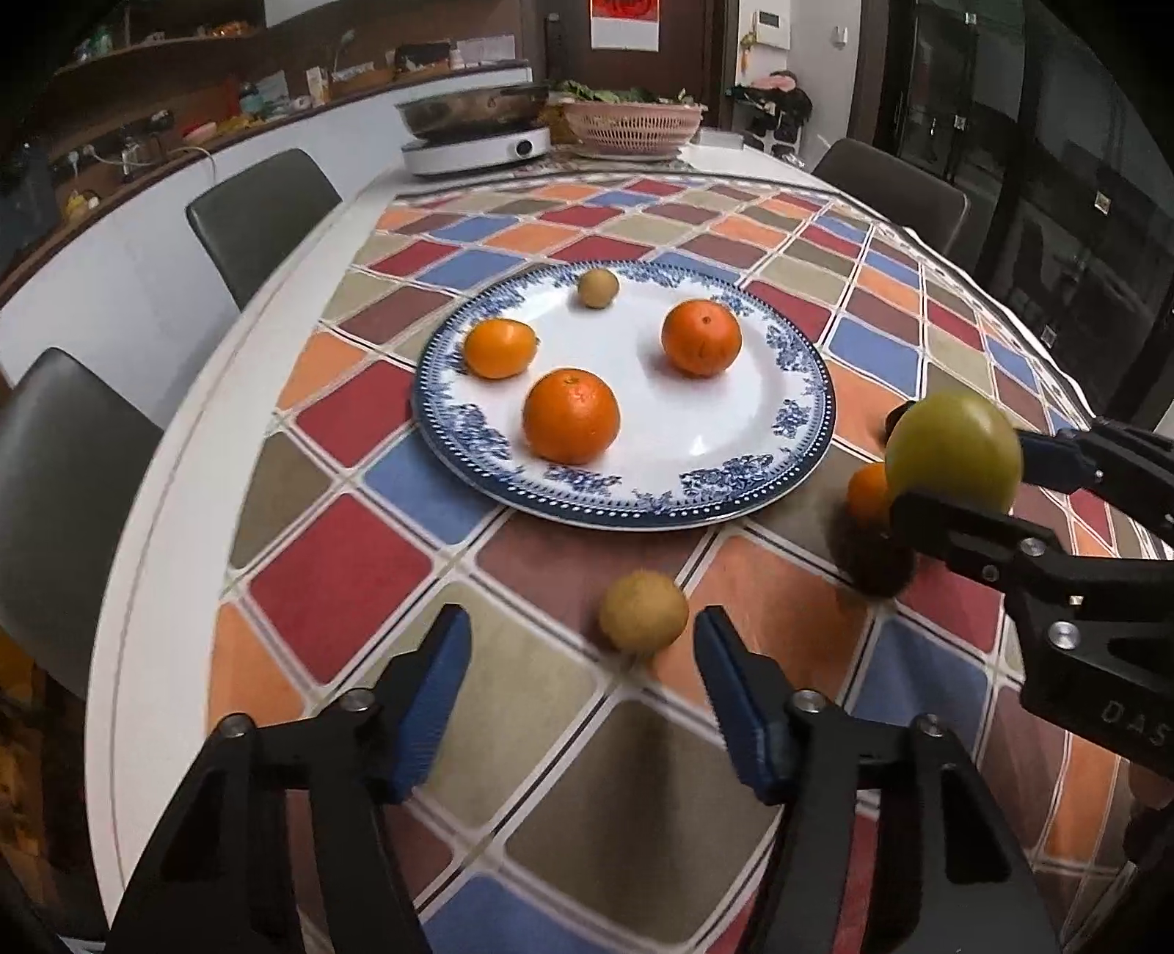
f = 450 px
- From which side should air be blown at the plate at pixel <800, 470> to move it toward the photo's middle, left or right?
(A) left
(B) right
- (B) right
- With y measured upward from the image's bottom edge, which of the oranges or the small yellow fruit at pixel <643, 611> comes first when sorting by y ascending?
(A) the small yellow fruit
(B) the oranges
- (A) the small yellow fruit
